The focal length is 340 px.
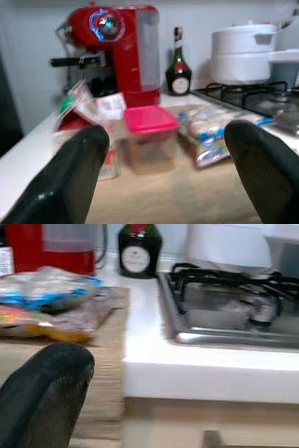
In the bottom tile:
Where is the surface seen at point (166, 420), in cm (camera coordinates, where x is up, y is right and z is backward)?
(-8.1, 1.6, -32.3)

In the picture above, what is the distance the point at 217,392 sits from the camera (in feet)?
0.977

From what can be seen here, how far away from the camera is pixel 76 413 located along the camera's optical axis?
9.5 cm

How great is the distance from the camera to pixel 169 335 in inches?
14.13

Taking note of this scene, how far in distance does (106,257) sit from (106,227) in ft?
0.224

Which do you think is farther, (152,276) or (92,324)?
(152,276)

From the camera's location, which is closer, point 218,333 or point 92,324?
point 92,324

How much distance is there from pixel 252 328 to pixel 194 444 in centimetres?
13.7

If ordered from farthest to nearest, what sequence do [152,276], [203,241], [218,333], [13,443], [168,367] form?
[152,276], [203,241], [218,333], [168,367], [13,443]

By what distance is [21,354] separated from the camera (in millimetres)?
280

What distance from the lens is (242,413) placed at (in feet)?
1.052

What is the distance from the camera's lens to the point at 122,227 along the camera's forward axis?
0.713 m

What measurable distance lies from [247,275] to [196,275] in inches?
3.58

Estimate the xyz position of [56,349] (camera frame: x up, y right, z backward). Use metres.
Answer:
(-0.003, -0.024, -0.088)

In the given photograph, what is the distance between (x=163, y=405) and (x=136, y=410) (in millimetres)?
26

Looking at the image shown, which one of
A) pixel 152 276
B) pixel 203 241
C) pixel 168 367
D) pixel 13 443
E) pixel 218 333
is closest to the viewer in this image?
pixel 13 443

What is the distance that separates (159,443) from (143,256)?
455 millimetres

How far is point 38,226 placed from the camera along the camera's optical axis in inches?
22.86

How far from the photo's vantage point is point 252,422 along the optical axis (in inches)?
12.74

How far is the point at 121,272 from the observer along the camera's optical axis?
0.729 metres

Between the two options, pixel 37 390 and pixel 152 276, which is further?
pixel 152 276

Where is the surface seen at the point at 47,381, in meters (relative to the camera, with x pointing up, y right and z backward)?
(-0.010, -0.022, -0.073)

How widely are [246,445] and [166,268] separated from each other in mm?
538
